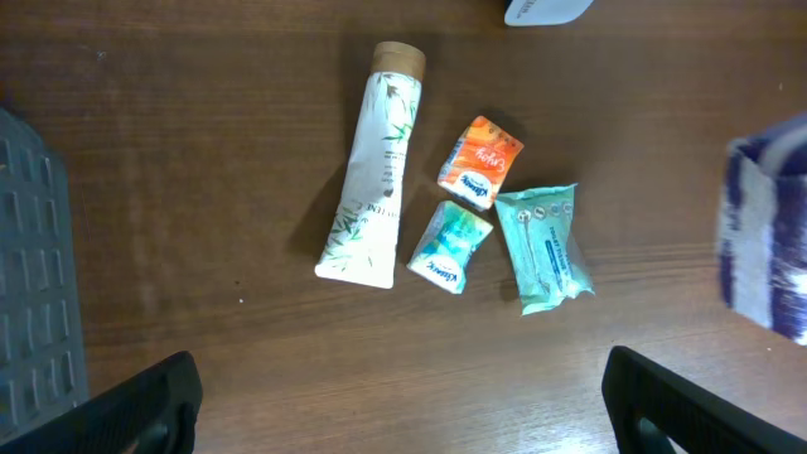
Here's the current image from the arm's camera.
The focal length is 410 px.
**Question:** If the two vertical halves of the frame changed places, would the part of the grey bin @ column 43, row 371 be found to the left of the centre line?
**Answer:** no

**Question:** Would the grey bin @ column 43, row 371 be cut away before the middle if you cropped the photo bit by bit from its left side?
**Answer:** yes

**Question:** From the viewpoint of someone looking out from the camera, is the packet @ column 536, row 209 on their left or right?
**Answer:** right

